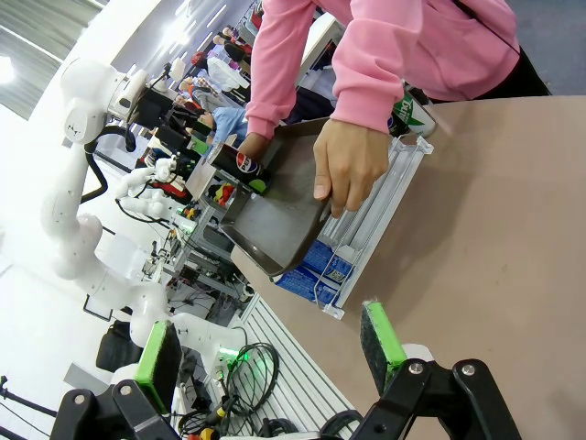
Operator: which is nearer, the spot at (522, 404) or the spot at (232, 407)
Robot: spot at (522, 404)
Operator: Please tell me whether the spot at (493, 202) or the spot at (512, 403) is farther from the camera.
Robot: spot at (493, 202)
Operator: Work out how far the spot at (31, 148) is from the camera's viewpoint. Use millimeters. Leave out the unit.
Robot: 3281
